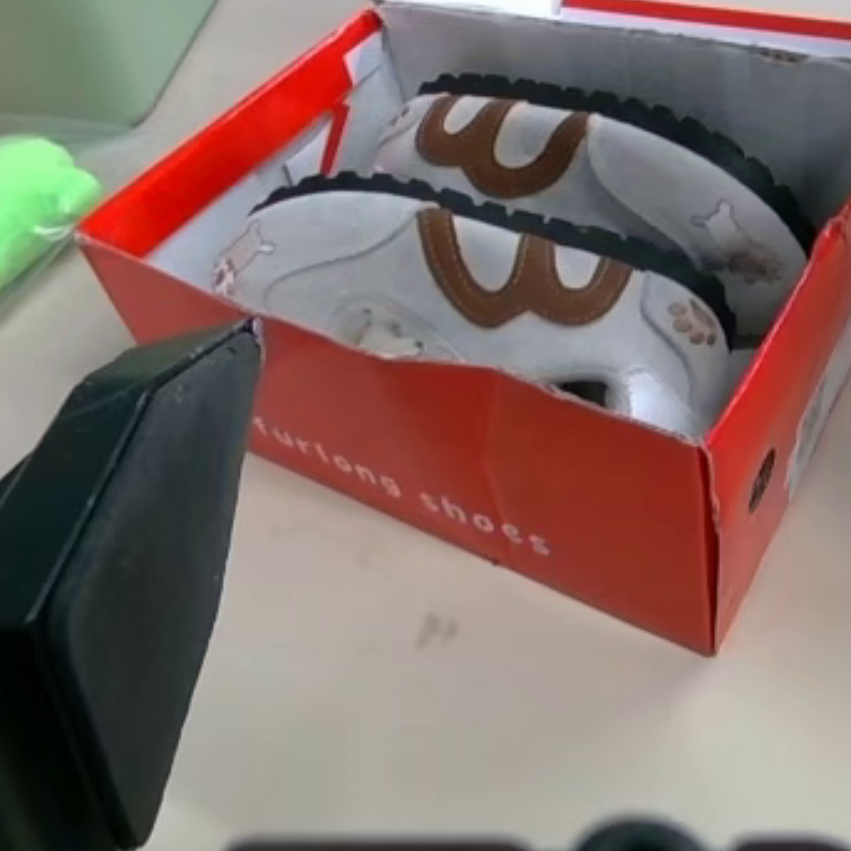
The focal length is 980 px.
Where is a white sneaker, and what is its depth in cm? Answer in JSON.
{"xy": [403, 269], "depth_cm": 27.6}
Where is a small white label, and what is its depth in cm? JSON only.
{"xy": [822, 398], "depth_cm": 26.6}
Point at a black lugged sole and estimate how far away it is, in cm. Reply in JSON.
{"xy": [596, 241], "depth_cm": 27.4}
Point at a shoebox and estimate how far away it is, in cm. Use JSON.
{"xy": [646, 522], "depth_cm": 21.2}
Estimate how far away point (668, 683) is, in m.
0.236
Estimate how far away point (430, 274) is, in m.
0.274
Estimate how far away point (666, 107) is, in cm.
32.1
